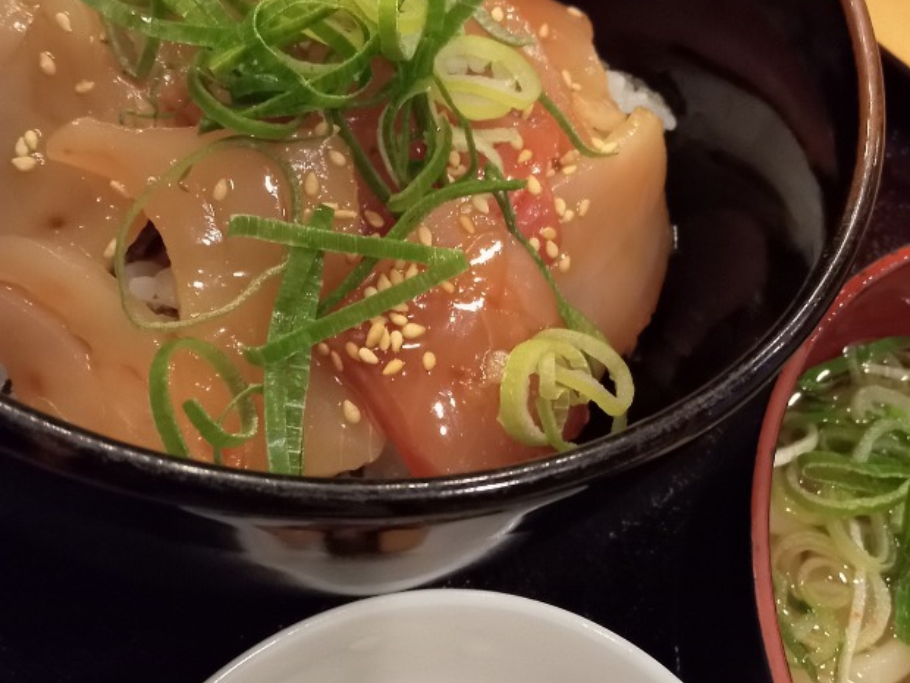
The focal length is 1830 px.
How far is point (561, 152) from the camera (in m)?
0.255
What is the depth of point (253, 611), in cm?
24.1
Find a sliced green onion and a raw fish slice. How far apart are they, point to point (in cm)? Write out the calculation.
Sliced green onion: pixel (561, 385), depth ≈ 23.5 cm
Raw fish slice: pixel (458, 348), depth ≈ 23.6 cm
Offset across the image ≈ 1.4 cm
Depth offset = 23.6 - 23.5 = 0.1 cm
Straight-line distance = √(offset across the image² + depth offset²) = √(1.4² + 0.1²) = 1.4 cm
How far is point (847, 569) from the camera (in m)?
0.288
